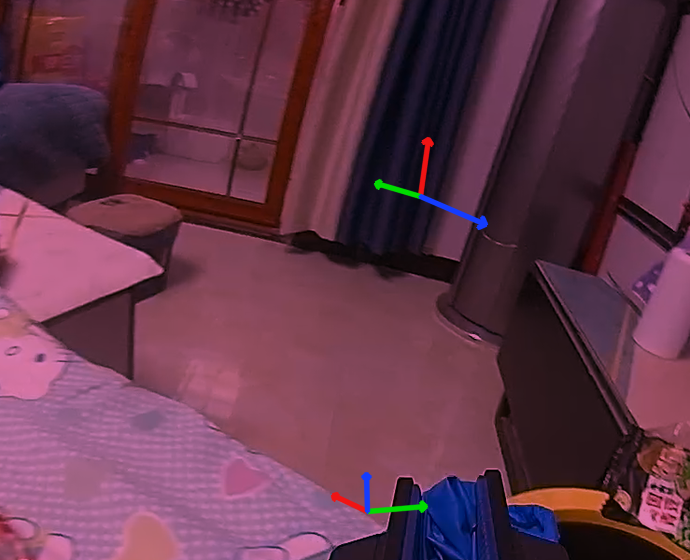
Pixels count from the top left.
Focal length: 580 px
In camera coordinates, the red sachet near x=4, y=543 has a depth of 0.7 feet.
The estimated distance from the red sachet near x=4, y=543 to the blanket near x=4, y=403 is 0.4 feet.
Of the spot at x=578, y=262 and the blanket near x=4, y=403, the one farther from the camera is the spot at x=578, y=262.
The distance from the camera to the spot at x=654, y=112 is 5.5 feet.
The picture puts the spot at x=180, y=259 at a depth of 6.4 feet.
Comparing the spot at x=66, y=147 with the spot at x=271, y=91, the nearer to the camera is the spot at x=66, y=147.
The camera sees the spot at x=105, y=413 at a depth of 1.0 feet.
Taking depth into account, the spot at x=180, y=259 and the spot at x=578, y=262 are 4.5 feet apart.
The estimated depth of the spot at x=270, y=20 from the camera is 7.2 feet.
